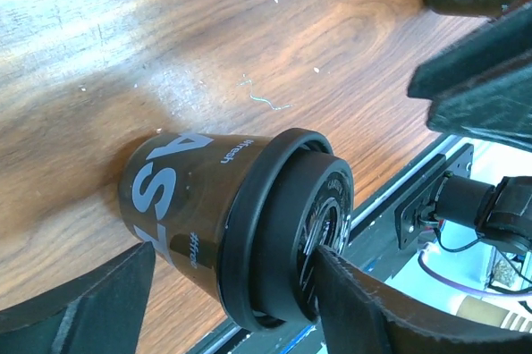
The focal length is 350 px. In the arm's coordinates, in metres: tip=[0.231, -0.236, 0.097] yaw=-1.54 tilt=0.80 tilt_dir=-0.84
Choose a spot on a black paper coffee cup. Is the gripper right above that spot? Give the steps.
Black paper coffee cup: pixel (237, 210)
Spot straight below the gripper: (232, 249)
Offset right in the image ≈ -0.009 m
Offset up in the image ≈ 0.025 m
Image right, in the arm's axes = (cos(yaw), sin(yaw)) = (cos(-1.54), sin(-1.54)) = (0.031, -1.000)
Image up, in the arm's axes = (-sin(yaw), cos(yaw)) = (1.000, 0.031)
Move = offset right · image right + offset up · image up = -0.009 · (0.031, -1.000) + 0.025 · (1.000, 0.031) = (0.025, 0.010) m
Target = tip + move = (0.231, -0.236) + (0.025, 0.010) = (0.256, -0.226) m
Length of the move = √(0.025² + 0.010²) = 0.027 m
Lined up (within 0.02 m)? 0.027 ≥ 0.02, so no
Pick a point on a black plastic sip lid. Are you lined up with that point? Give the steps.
Black plastic sip lid: pixel (292, 206)
Spot straight below the gripper: (232, 249)
Offset right in the image ≈ 0.006 m
Offset up in the image ≈ 0.027 m
Image right, in the arm's axes = (cos(yaw), sin(yaw)) = (cos(-1.54), sin(-1.54)) = (0.031, -1.000)
Image up, in the arm's axes = (-sin(yaw), cos(yaw)) = (1.000, 0.031)
Move = offset right · image right + offset up · image up = 0.006 · (0.031, -1.000) + 0.027 · (1.000, 0.031) = (0.027, -0.005) m
Target = tip + move = (0.231, -0.236) + (0.027, -0.005) = (0.258, -0.241) m
Length of the move = √(0.027² + (-0.005)²) = 0.027 m
Lined up (within 0.02 m)? 0.027 ≥ 0.02, so no
